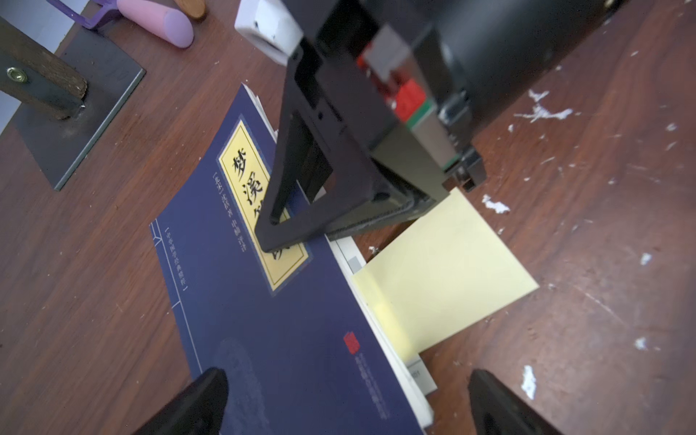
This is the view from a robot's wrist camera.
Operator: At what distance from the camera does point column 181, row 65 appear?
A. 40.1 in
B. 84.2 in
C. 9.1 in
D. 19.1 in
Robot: C
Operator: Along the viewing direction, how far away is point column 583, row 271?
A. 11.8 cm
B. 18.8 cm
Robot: A
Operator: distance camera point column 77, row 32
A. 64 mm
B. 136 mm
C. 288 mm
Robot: C
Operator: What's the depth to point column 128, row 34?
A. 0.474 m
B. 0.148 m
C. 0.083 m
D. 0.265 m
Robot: D
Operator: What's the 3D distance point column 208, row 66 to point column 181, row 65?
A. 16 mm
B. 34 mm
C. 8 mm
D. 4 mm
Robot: B
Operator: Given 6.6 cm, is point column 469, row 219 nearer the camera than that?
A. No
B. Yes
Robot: A
